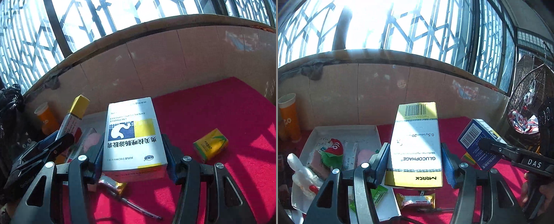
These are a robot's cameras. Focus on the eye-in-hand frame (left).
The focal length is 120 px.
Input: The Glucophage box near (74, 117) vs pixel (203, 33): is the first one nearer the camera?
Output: yes
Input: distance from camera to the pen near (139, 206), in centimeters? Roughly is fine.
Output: roughly 18 cm
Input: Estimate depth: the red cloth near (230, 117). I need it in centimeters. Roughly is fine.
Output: roughly 26 cm
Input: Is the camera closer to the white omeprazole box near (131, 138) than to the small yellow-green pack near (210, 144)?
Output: yes
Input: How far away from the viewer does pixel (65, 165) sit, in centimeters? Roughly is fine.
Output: roughly 7 cm
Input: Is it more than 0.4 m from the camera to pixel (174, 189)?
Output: no
